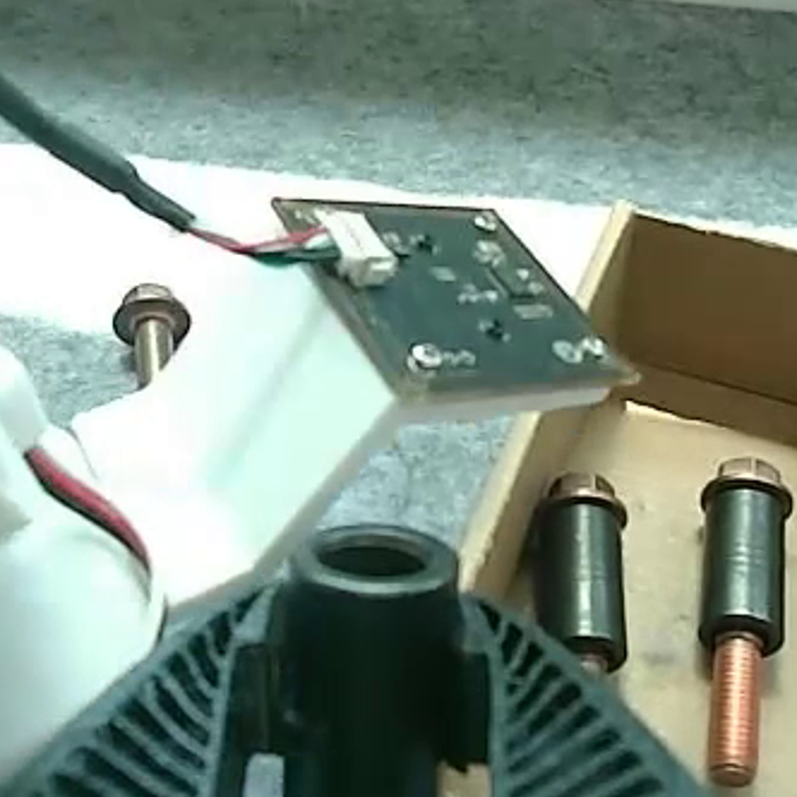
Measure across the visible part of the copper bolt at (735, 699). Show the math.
Real size ≈ 3.1 cm
Opposite edges: (732, 786), (738, 632)
Size in the image = √((738 − 732)² + (786 − 632)²) = 154 px
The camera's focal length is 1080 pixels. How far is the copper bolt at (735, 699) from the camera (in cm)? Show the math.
Depth = focal length × real size ÷ size in the image = 1080 × 3.1 ÷ 154 = 21.7 cm
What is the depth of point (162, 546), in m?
0.135
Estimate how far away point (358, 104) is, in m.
0.379
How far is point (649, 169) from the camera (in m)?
0.357
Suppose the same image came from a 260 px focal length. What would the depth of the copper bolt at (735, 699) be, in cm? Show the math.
Depth = focal length × real size ÷ size in the image = 260 × 3.1 ÷ 154 = 5.2 cm
